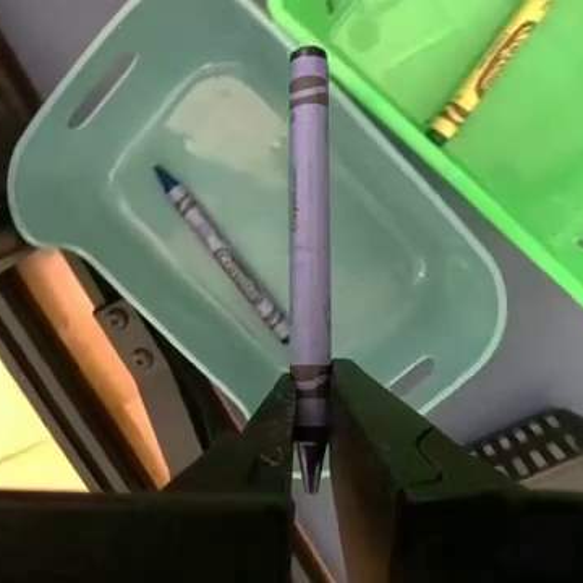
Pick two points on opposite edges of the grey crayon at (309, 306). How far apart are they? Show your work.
Actual span ≈ 8.8 cm
Endpoints: (307, 47), (311, 491)
Apparent span = √((311 − 307)² + (491 − 47)²) = 444 px
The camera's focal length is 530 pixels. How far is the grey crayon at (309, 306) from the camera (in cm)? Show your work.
Distance from the camera = focal length × actual span ÷ apparent span = 530 × 8.8 ÷ 444 = 10.5 cm
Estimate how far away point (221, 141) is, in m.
0.219
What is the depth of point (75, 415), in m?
0.254
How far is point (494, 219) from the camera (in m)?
0.158
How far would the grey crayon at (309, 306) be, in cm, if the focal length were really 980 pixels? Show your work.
Distance from the camera = focal length × actual span ÷ apparent span = 980 × 8.8 ÷ 444 = 19.4 cm
